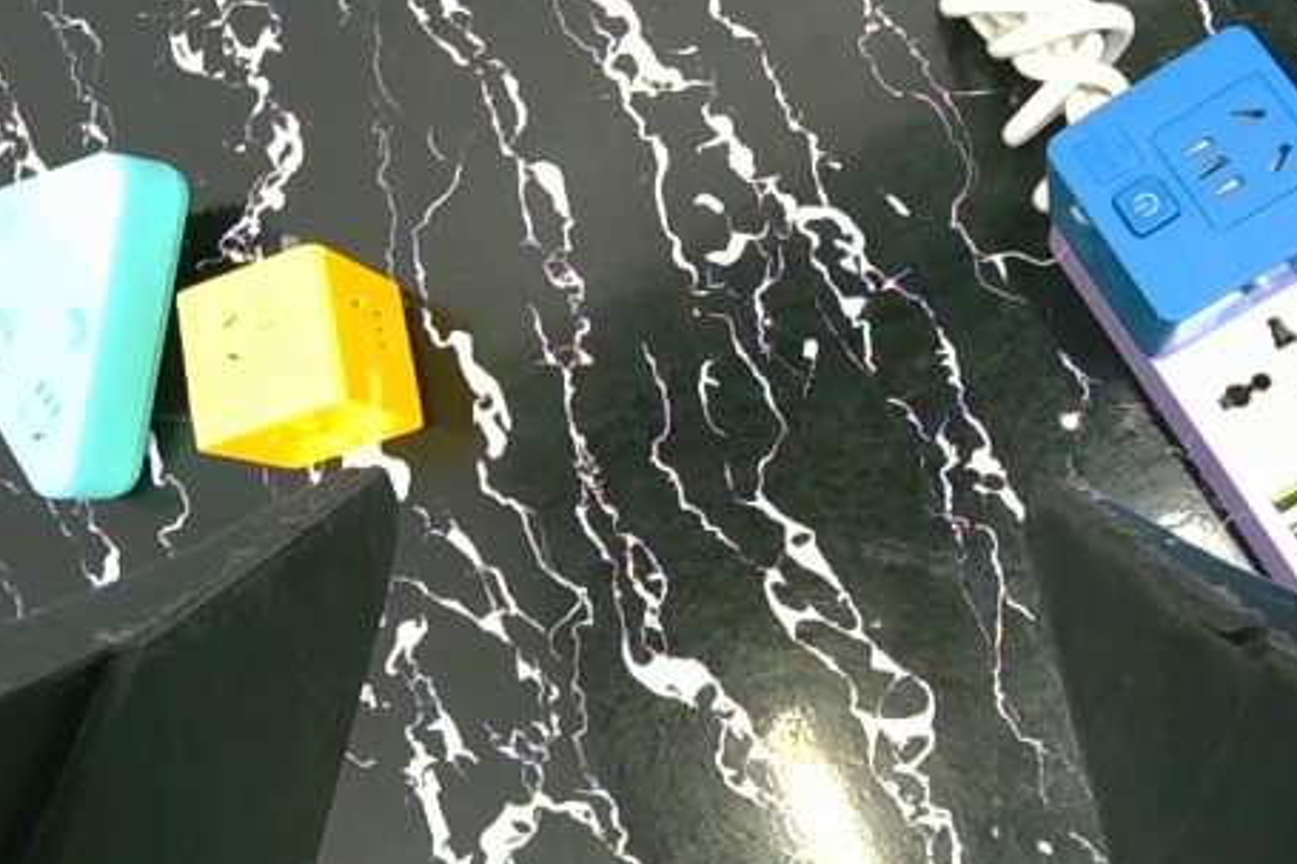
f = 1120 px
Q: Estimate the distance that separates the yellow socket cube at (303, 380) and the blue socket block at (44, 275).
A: about 148 millimeters
